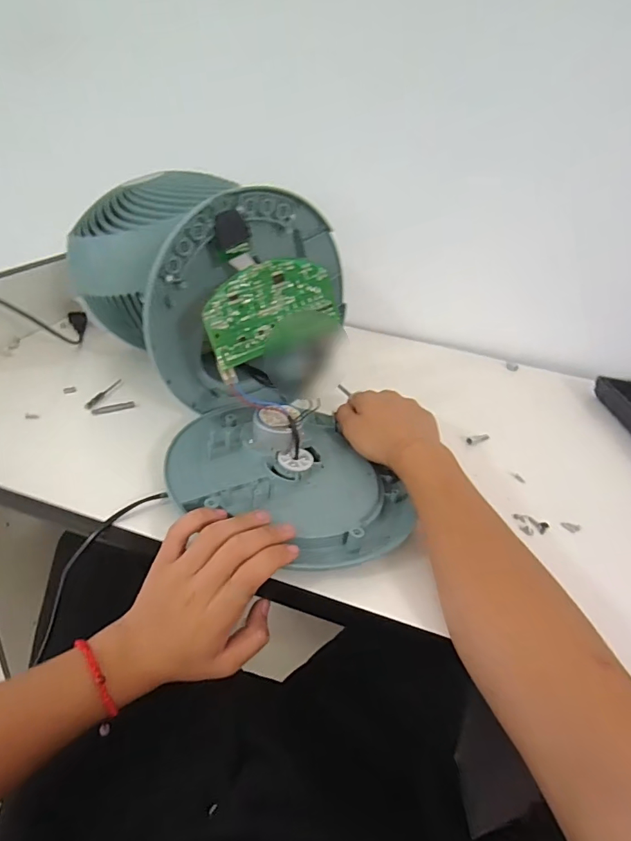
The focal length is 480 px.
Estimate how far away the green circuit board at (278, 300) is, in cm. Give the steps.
Opposite edges: (204, 331), (330, 280)
Actual span ≈ 13.2 cm
Span in the image = √((330 − 204)² + (331 − 280)²) = 136 px
Depth = focal length × actual span / span in the image = 480 × 13.2 / 136 = 46.6 cm
